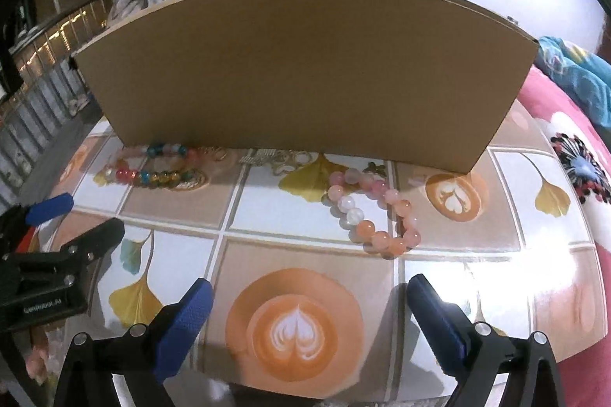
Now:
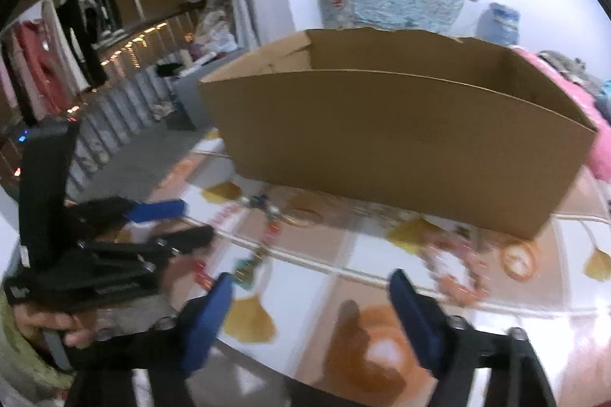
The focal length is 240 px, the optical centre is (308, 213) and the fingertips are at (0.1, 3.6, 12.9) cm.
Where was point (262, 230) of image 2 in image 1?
[144, 202]
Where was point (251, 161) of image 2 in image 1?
[132, 128]
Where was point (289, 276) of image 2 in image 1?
[174, 248]
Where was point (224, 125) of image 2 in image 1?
[103, 94]
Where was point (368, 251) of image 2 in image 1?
[261, 206]
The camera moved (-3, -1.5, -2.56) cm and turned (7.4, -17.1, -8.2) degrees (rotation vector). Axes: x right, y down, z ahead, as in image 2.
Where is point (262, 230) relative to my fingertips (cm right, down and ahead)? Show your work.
Match in image 1: (144, 202)
Lens distortion: too large to triangulate
Depth by eye: about 20.0 cm
Right of the camera = (x - centre x) * depth / focal length = (262 - 308) * 20.0 / 240 = -3.8 cm
Down from the camera = (y - centre y) * depth / focal length = (230 - 213) * 20.0 / 240 = 1.4 cm
From the fingertips = (right, down, depth) - fingertips = (-3.8, 1.4, 20.0) - (0.1, 3.6, 12.9) = (-3.9, -2.2, 7.1) cm
Is that point where the fingertips would close? no
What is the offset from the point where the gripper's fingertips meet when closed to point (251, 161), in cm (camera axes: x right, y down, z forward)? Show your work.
Match in image 1: (132, 128)
Lens distortion: too large to triangulate
Depth by eye: about 22.0 cm
Right of the camera: about -5.4 cm
Down from the camera: about -5.0 cm
From the fingertips = (right, down, depth) - fingertips = (-5.4, -5.0, 22.0) - (0.1, 3.6, 12.9) = (-5.5, -8.6, 9.1) cm
Is that point where the fingertips would close? no
